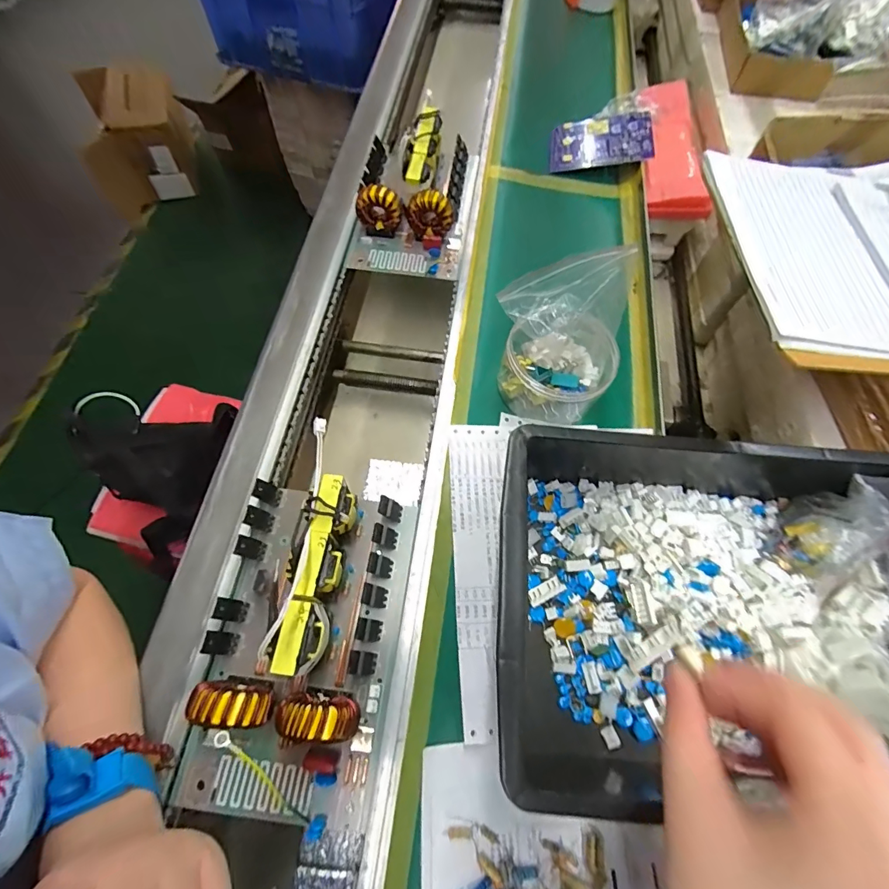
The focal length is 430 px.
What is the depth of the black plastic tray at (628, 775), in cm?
27.9
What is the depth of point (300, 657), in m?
0.280
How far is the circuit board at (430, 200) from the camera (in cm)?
51.2
